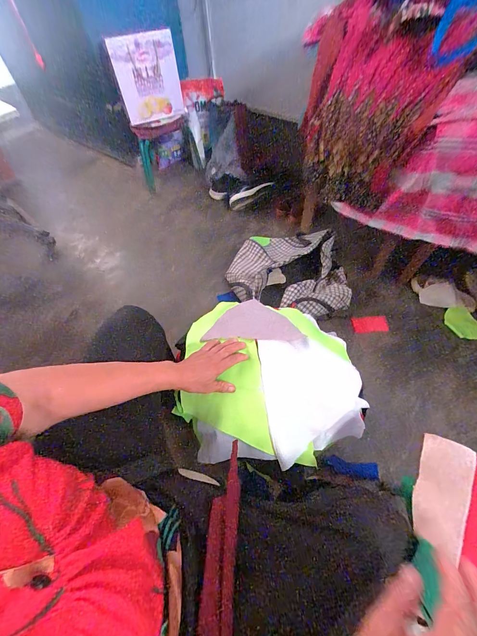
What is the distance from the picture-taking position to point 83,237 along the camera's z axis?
4.638 ft

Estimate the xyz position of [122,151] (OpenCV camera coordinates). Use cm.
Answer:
(-61.2, -88.1, 145.3)

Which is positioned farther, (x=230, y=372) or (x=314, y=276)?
(x=314, y=276)

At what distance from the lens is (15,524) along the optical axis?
21.1cm

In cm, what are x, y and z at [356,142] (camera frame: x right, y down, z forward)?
(37.0, -54.9, 86.1)

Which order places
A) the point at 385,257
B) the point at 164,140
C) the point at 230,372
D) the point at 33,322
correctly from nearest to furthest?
the point at 230,372 < the point at 385,257 < the point at 33,322 < the point at 164,140

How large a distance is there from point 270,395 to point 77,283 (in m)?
1.083

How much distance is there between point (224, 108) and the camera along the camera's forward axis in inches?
55.80

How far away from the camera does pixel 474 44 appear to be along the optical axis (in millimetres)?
630

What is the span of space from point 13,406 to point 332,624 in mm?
425

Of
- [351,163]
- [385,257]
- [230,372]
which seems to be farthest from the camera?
[385,257]

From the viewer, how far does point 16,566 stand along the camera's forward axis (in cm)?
18.7

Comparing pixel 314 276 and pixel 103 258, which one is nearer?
pixel 314 276

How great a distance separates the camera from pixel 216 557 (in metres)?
0.342

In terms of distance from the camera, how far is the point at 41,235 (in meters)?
1.322

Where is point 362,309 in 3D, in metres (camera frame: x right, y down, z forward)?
(0.472, -0.034, 1.043)

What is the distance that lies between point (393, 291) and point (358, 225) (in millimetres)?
279

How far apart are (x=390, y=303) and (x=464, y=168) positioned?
474mm

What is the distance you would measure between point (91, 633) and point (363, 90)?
1.113 m

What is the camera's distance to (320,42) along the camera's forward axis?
0.775 metres

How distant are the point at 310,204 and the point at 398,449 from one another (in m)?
0.934

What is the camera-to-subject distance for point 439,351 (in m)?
0.953

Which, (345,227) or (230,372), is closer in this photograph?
(230,372)
